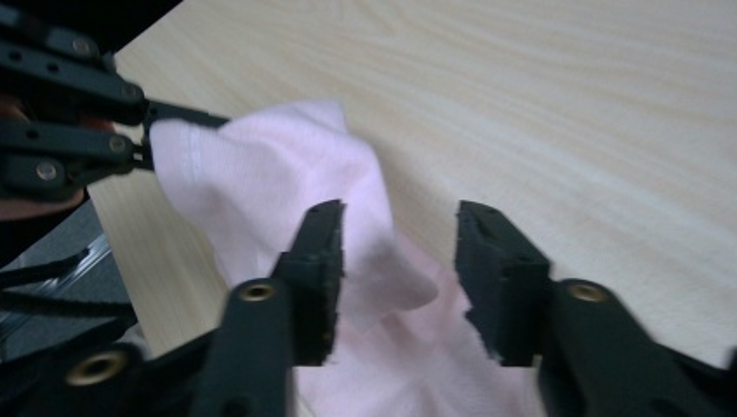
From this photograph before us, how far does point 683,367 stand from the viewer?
62 millimetres

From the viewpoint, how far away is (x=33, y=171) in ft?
0.403

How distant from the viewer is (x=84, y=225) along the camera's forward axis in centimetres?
144.9

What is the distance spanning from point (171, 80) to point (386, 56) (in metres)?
0.208

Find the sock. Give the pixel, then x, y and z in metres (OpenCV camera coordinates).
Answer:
[277, 174], at (-0.031, -0.012, 0.130)

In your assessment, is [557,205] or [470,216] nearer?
[470,216]

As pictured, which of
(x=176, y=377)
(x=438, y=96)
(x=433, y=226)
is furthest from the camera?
(x=438, y=96)

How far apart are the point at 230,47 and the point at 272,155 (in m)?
0.252

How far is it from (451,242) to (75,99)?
0.162m

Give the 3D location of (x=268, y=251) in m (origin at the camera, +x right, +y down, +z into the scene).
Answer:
(-0.031, 0.014, 0.120)

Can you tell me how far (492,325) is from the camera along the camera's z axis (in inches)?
3.12

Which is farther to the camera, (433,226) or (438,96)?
(438,96)

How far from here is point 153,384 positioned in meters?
0.061

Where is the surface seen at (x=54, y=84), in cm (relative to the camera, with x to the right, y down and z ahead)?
(-11.4, -4.5, 13.7)

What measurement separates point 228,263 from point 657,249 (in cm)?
15.9

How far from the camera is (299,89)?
0.265 m

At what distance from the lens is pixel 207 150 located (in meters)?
0.124

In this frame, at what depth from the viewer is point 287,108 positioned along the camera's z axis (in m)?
0.145
